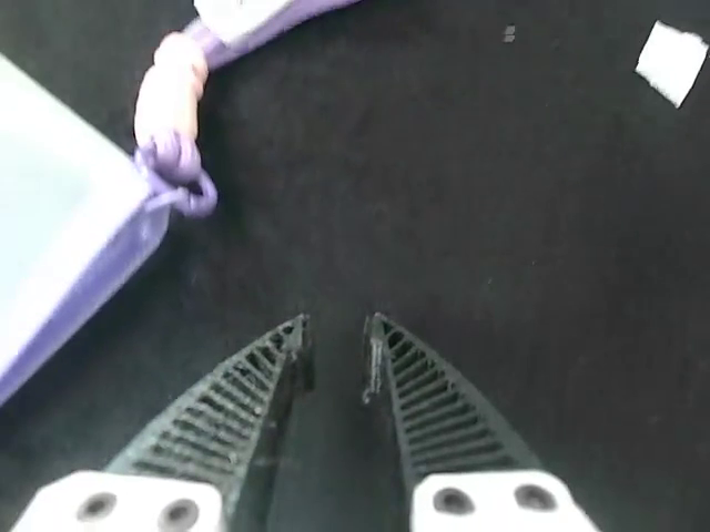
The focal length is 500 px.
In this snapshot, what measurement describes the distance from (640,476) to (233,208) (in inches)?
6.39

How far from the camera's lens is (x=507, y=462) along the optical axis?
89 mm

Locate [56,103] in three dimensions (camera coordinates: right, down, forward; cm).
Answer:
(-10.3, -5.5, 17.8)

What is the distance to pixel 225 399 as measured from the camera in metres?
0.11

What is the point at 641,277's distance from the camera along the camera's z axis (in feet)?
0.56

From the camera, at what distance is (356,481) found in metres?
0.17

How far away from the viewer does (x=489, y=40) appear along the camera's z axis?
0.18 meters

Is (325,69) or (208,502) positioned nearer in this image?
(208,502)

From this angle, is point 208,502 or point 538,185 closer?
point 208,502

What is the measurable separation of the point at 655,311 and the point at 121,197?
6.97 inches

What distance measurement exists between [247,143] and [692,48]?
0.557 ft

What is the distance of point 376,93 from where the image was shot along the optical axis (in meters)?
0.18

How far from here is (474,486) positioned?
79 mm

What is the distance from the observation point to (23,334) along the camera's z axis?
150mm

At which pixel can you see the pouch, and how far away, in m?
(57, 255), 0.154 m

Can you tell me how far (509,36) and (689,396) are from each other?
13.9 centimetres

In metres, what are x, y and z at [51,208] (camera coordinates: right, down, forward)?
(-0.099, -0.017, 0.168)
